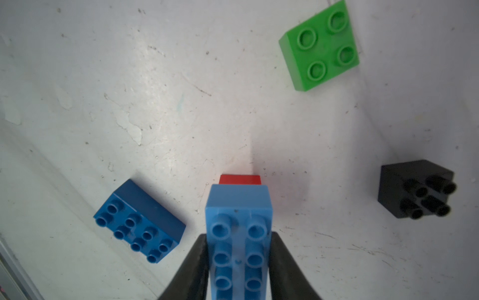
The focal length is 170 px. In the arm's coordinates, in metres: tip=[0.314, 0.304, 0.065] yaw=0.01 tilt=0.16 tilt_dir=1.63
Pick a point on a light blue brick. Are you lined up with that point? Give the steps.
Light blue brick: pixel (238, 234)
Where the gripper would land: (237, 243)
Error right in the image ≈ 0.001 m
Error up in the image ≈ 0.019 m
Image right, in the arm's axes = (cos(yaw), sin(yaw)) = (cos(0.01), sin(0.01)) = (1.000, 0.010)
Image up, in the arm's axes = (-sin(yaw), cos(yaw)) = (-0.010, 1.000)
Move = error right × image right + error up × image up = 0.001 × (1.000, 0.010) + 0.019 × (-0.010, 1.000) = (0.001, 0.019) m
Target = tip + move = (0.314, 0.304) + (0.001, 0.019) = (0.315, 0.323) m
Length of the move = √(0.001² + 0.019²) = 0.019 m
Lined up (within 0.02 m)? 0.019 < 0.02, so yes
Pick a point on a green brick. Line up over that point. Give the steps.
Green brick: pixel (320, 49)
Where the gripper would land: (237, 243)
Error right in the image ≈ 0.044 m
Error up in the image ≈ 0.096 m
Image right, in the arm's axes = (cos(yaw), sin(yaw)) = (cos(0.01), sin(0.01)) = (1.000, 0.010)
Image up, in the arm's axes = (-sin(yaw), cos(yaw)) = (-0.010, 1.000)
Move = error right × image right + error up × image up = 0.044 × (1.000, 0.010) + 0.096 × (-0.010, 1.000) = (0.043, 0.096) m
Target = tip + move = (0.314, 0.304) + (0.043, 0.096) = (0.357, 0.400) m
Length of the move = √(0.043² + 0.096²) = 0.105 m
Lined up already (within 0.02 m)? 0.105 ≥ 0.02, so no
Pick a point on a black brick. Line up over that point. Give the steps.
Black brick: pixel (415, 189)
Where the gripper would land: (237, 243)
Error right in the image ≈ 0.116 m
Error up in the image ≈ 0.019 m
Image right, in the arm's axes = (cos(yaw), sin(yaw)) = (cos(0.01), sin(0.01)) = (1.000, 0.010)
Image up, in the arm's axes = (-sin(yaw), cos(yaw)) = (-0.010, 1.000)
Move = error right × image right + error up × image up = 0.116 × (1.000, 0.010) + 0.019 × (-0.010, 1.000) = (0.116, 0.020) m
Target = tip + move = (0.314, 0.304) + (0.116, 0.020) = (0.430, 0.324) m
Length of the move = √(0.116² + 0.020²) = 0.118 m
Lined up already (within 0.02 m)? 0.118 ≥ 0.02, so no
